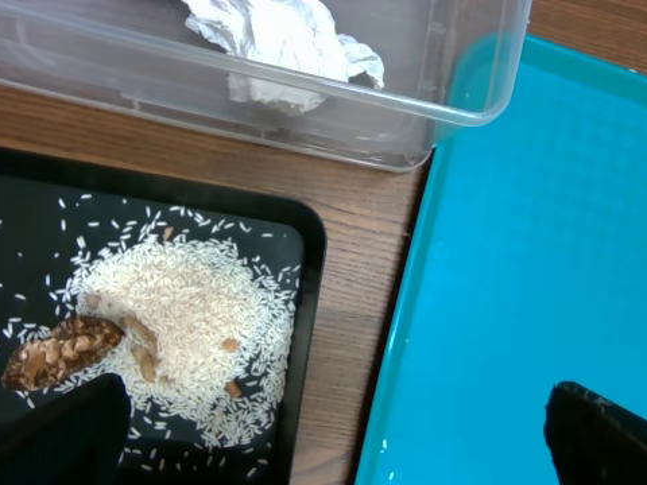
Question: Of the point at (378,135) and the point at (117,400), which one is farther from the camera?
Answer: point at (378,135)

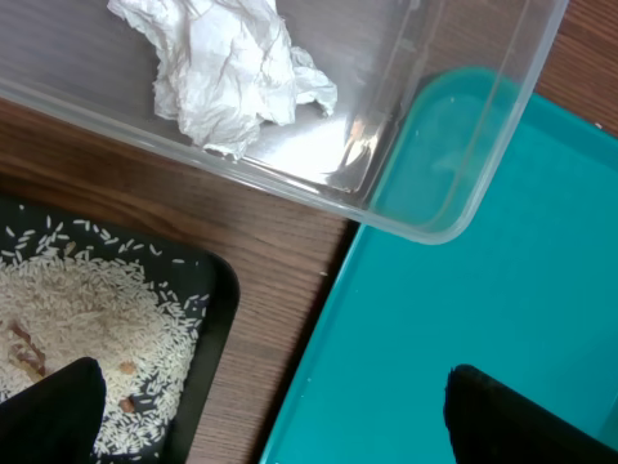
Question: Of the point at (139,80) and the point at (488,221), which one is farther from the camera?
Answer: point at (488,221)

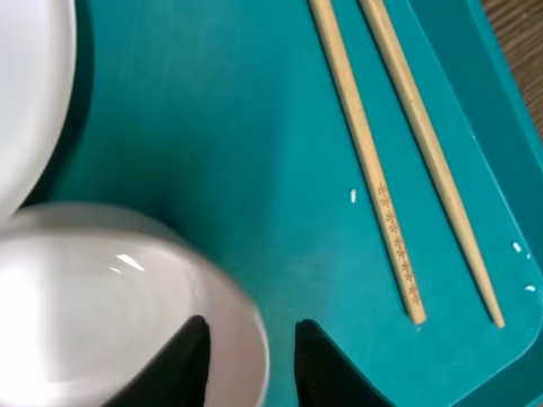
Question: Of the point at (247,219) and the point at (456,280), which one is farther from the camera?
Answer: point at (456,280)

